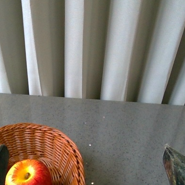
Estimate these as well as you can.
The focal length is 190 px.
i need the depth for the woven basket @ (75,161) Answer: About 32.2cm.
